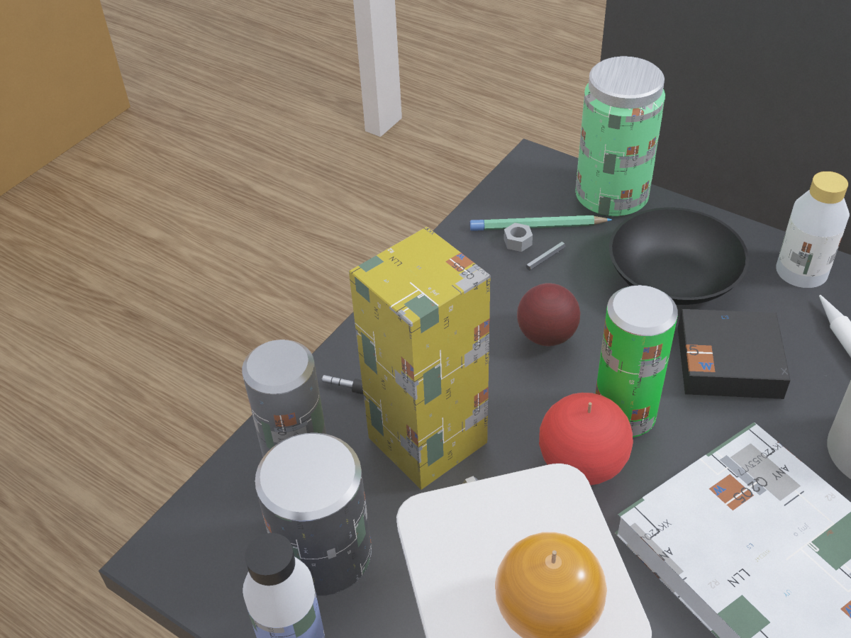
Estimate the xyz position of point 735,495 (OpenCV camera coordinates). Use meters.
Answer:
(0.238, 0.135, 0.779)

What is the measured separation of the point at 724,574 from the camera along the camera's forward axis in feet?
2.402

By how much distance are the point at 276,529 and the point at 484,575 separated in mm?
150

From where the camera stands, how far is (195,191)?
2398 mm

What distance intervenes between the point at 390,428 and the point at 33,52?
74.07 inches

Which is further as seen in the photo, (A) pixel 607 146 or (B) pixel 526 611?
(A) pixel 607 146

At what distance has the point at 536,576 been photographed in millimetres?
586

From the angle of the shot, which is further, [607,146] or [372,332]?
[607,146]

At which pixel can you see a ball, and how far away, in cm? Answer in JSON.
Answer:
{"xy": [548, 314], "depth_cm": 88.7}

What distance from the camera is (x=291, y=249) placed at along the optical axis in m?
2.244

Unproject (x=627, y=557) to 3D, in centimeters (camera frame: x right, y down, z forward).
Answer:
(15.4, 18.2, 77.4)

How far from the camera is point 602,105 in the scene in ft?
3.154

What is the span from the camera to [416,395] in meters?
0.738

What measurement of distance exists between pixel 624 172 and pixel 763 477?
348 mm

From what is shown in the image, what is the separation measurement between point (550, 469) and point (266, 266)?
1574mm

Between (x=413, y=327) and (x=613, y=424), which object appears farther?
(x=613, y=424)

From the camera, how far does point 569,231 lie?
103.6cm

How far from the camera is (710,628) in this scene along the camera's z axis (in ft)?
2.399
